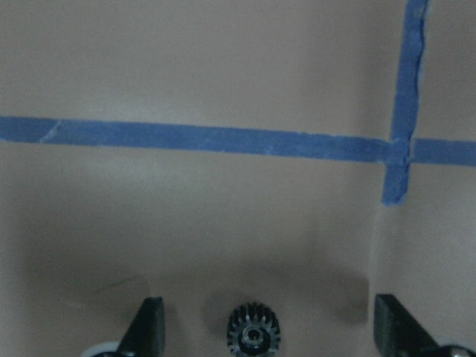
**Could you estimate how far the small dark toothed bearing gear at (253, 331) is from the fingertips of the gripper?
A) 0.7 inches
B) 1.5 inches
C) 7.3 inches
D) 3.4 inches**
A)

